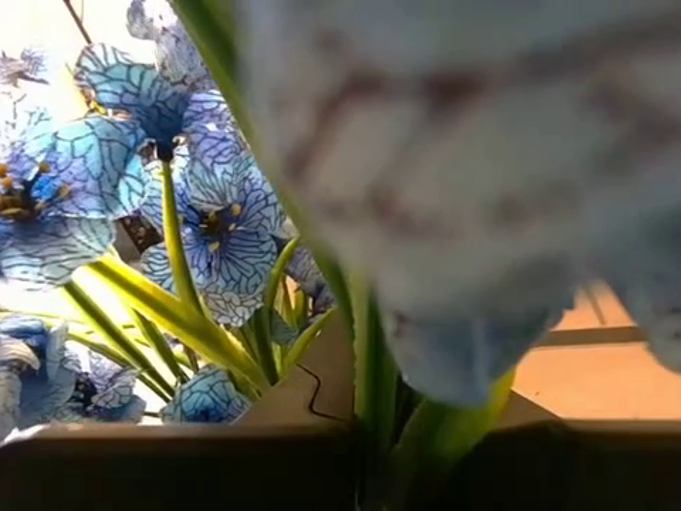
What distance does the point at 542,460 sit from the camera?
3.9 centimetres

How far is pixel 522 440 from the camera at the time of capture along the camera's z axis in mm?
43

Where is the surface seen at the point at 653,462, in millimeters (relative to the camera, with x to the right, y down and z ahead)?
(24, 16, 36)

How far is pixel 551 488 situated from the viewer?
0.124ft

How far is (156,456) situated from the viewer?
34 mm

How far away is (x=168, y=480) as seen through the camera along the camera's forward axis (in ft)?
0.115

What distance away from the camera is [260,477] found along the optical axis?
0.035 m

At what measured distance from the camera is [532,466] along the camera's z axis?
0.040 m

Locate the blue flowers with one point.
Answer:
(378, 405)

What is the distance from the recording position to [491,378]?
0.214 feet

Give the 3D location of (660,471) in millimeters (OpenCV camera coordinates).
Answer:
(25, 17, 36)
